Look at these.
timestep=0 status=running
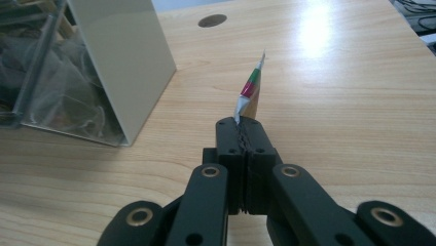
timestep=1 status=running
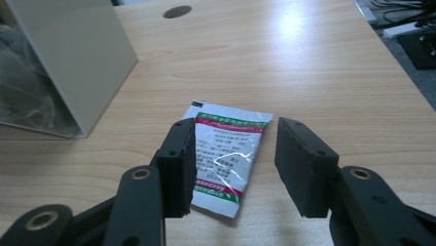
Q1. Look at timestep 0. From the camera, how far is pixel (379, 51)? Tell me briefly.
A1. Somewhere near 0.227 meters.

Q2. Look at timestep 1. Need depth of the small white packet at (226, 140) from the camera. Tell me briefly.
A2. Somewhere near 0.160 meters.

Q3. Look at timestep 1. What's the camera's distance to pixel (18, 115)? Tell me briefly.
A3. Approximately 0.154 meters.

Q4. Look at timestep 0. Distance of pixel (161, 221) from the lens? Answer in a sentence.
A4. Its depth is about 0.052 meters.

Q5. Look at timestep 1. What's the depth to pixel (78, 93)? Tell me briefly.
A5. 0.191 meters or so.

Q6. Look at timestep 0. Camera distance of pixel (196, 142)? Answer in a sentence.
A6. Pixel (196, 142) sits about 0.194 meters away.

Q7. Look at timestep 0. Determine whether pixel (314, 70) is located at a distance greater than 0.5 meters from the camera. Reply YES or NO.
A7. NO.

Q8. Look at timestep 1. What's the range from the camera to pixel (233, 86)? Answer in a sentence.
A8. The depth is 0.211 meters.

